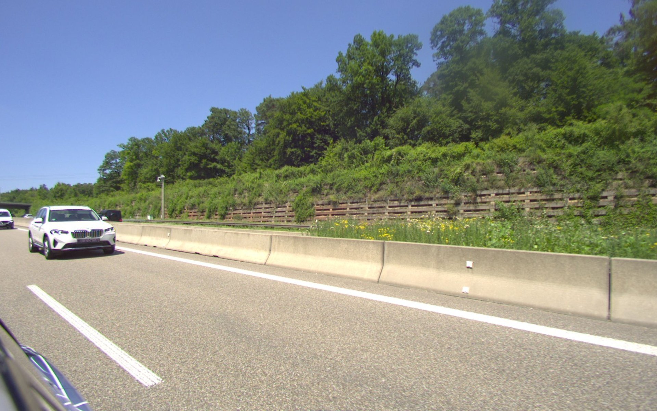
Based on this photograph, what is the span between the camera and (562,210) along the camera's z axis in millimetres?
23728

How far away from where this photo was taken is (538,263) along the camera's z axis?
5084 millimetres

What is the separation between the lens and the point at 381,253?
6856mm

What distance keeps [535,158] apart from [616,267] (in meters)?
24.7

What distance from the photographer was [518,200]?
25.9 metres

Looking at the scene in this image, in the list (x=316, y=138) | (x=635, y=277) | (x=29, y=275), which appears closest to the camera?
(x=635, y=277)

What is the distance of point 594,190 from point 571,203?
153cm

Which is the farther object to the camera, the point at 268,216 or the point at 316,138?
the point at 316,138

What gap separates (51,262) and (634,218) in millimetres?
29602

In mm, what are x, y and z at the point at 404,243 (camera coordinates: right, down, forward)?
(1595, 737, 6733)

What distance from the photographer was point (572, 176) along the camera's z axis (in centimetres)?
2394

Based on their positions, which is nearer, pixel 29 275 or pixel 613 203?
pixel 29 275

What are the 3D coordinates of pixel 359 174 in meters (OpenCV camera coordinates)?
(3.88, -3.08, 36.56)

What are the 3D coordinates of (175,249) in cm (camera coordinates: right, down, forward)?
(-536, 157, 1237)

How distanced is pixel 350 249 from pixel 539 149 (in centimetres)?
2481

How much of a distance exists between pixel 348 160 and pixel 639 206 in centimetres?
2443

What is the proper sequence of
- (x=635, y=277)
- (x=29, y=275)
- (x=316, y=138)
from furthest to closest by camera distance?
(x=316, y=138) > (x=29, y=275) > (x=635, y=277)

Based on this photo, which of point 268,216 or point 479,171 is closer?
point 479,171

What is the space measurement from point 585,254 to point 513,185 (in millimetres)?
24555

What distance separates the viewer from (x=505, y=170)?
1060 inches

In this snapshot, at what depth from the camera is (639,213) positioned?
69.3 feet

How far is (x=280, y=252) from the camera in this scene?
29.0ft

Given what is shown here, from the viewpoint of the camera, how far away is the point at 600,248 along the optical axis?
5197mm
